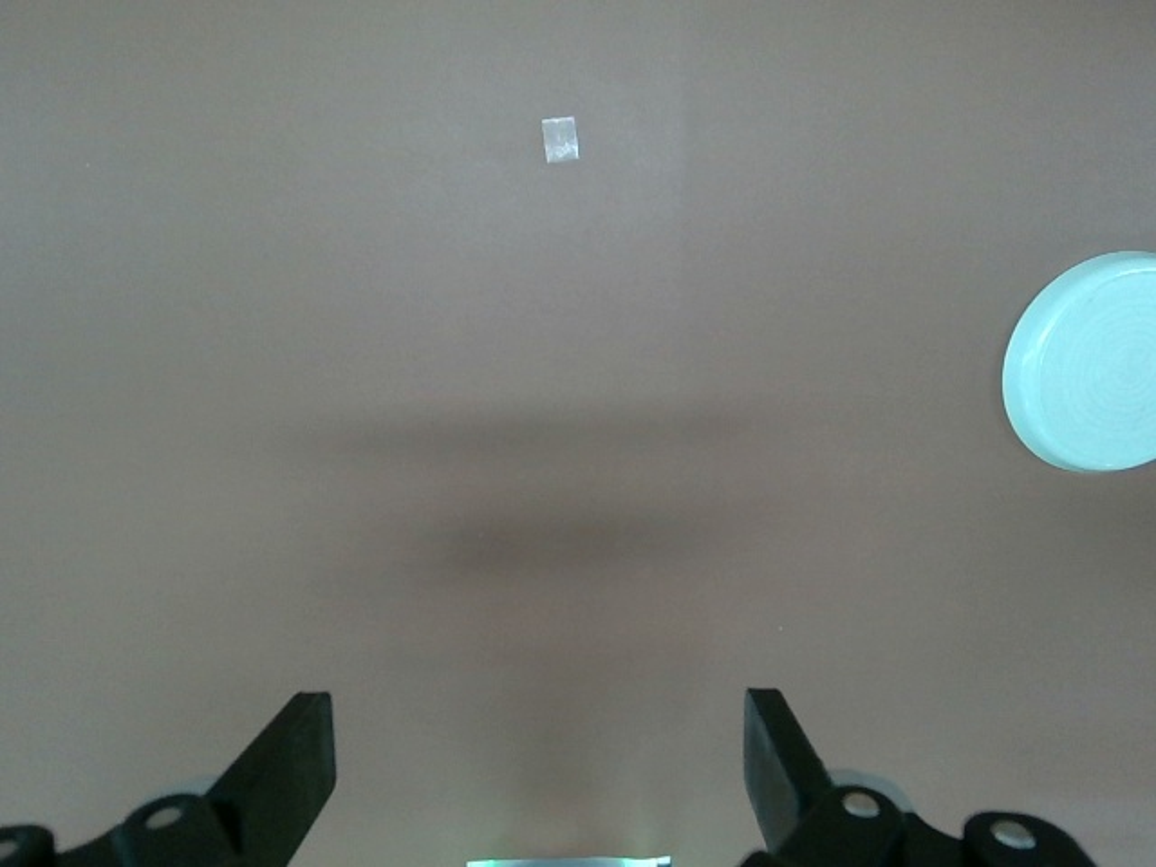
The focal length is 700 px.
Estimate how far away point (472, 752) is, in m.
0.64
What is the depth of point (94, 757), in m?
0.63
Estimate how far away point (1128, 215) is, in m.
0.54
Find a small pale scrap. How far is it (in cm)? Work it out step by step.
Pixel: (560, 134)
Endpoints: (557, 117), (563, 162)
Size in pixels = √((563 - 557)² + (162 - 117)²) = 45 px
Physical size ≈ 3.1 cm
Depth = focal length × physical size / size in pixels = 700 × 3.1 / 45 = 48.2 cm
